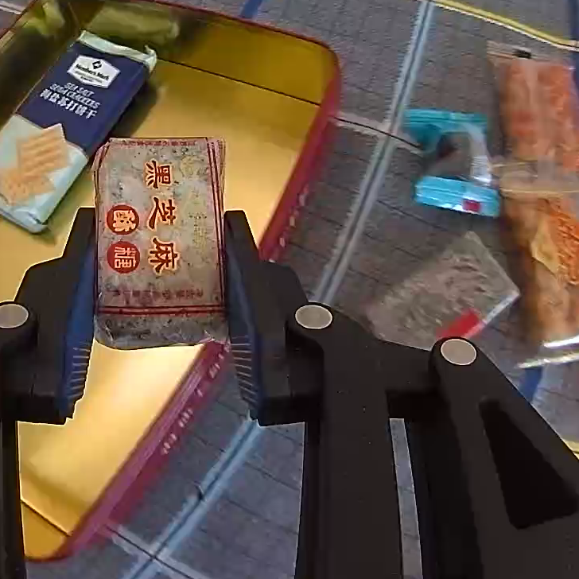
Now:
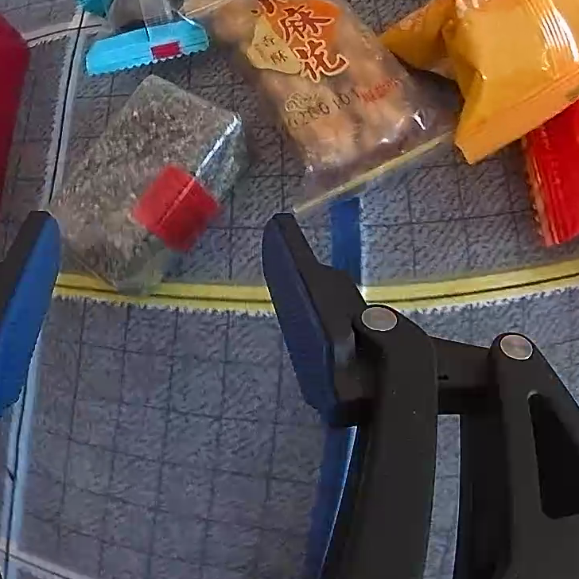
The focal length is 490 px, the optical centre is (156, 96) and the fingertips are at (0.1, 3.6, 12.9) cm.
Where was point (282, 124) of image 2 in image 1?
[531, 303]
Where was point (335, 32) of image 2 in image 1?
out of view
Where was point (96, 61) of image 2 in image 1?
[423, 192]
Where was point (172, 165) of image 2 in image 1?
[473, 311]
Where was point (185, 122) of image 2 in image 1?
[488, 282]
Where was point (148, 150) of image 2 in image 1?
[458, 292]
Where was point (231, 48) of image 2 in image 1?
[511, 226]
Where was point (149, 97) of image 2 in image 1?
[468, 251]
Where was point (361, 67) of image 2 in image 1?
out of view
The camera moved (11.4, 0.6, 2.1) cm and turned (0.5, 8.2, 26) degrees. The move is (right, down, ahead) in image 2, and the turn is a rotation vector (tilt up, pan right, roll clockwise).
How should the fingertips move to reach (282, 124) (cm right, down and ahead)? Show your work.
Same point in image 1: (531, 303)
Lens distortion: too large to triangulate
Estimated depth ≈ 13.6 cm
Right of the camera = (x - centre x) × depth / focal length = (282 - 156) × 13.6 / 490 = 3.5 cm
Down from the camera = (y - centre y) × depth / focal length = (124 - 96) × 13.6 / 490 = 0.8 cm
Offset = (right, down, depth) - fingertips = (3.5, 0.8, 13.6) - (0.1, 3.6, 12.9) = (3.4, -2.8, 0.7) cm
Is that point where the fingertips would close? no
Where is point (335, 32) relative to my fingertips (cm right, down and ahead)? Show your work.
Same point in image 1: out of view, so can't triangulate
Estimated depth ≈ 14.4 cm
Right of the camera ≈ 5.5 cm
Down from the camera ≈ -2.0 cm
Offset = (right, down, depth) - fingertips = (5.5, -2.0, 14.4) - (0.1, 3.6, 12.9) = (5.4, -5.6, 1.5) cm
Is that point where the fingertips would close? no
